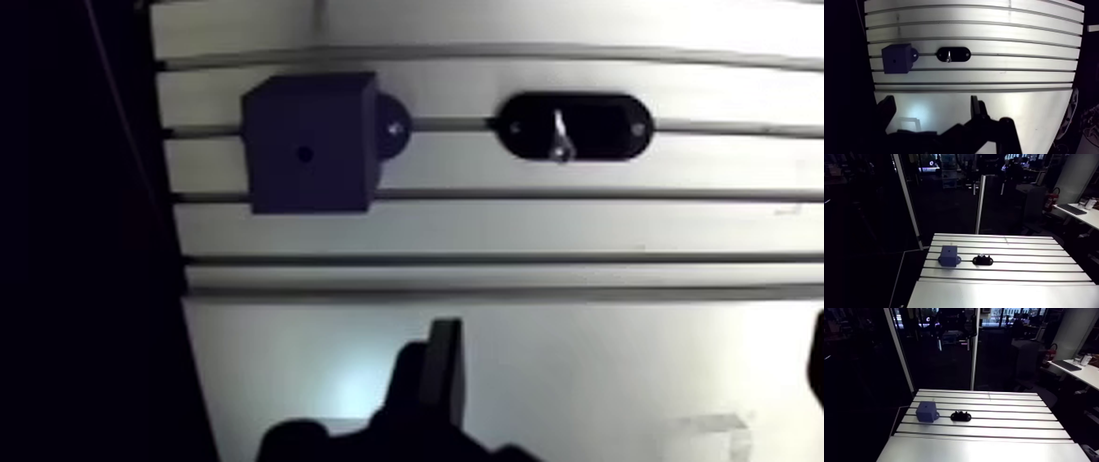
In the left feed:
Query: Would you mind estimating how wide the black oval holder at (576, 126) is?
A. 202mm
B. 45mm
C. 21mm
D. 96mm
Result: B.
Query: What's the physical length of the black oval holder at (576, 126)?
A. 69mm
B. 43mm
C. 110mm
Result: C.
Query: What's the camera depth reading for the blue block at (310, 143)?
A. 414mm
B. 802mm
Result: A.
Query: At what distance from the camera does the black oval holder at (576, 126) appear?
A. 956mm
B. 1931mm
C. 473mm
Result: C.
